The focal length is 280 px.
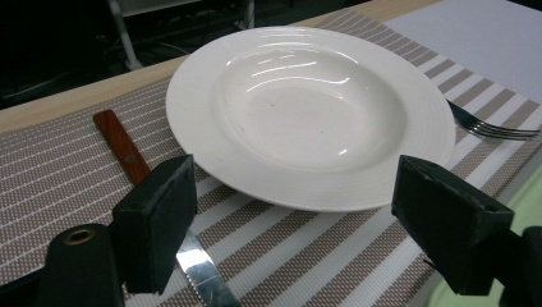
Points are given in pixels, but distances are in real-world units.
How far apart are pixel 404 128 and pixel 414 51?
0.183 m

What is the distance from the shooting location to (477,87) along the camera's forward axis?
0.947 ft

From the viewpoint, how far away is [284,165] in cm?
19.5

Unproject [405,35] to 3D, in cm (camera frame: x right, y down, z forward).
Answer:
(17.9, -15.5, 36.1)

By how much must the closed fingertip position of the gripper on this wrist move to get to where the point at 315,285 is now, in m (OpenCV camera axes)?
(0.014, 0.066, 0.038)

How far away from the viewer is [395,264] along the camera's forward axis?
16.0 cm

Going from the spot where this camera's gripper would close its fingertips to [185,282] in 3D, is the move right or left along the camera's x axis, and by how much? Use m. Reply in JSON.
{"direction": "left", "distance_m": 0.056}

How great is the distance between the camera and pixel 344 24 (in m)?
0.372

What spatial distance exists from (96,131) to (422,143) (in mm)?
242

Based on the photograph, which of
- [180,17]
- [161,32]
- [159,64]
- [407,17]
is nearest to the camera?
[159,64]

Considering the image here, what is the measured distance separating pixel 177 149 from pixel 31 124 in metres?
0.146

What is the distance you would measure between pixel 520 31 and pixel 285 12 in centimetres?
178.4

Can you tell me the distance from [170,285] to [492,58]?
417 mm

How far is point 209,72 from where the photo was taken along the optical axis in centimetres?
22.6

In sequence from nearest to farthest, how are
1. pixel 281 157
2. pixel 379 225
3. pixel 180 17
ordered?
pixel 379 225, pixel 281 157, pixel 180 17

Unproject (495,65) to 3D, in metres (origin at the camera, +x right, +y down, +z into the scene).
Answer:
(0.265, -0.102, 0.322)

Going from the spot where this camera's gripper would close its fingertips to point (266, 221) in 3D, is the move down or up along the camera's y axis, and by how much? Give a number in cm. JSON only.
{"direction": "down", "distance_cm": 3.7}

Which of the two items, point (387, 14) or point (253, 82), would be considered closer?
point (253, 82)

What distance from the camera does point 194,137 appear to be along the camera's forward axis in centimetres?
17.3

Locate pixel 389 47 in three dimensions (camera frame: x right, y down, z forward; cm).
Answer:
(14.6, -12.8, 33.7)

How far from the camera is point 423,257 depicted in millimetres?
164

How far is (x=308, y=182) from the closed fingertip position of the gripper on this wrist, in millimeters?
51

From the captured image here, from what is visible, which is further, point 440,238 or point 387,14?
point 387,14

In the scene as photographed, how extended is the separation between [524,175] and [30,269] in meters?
0.323

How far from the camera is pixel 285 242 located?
0.166 m

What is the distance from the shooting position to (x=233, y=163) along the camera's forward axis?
163 millimetres

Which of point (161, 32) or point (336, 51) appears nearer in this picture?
point (336, 51)
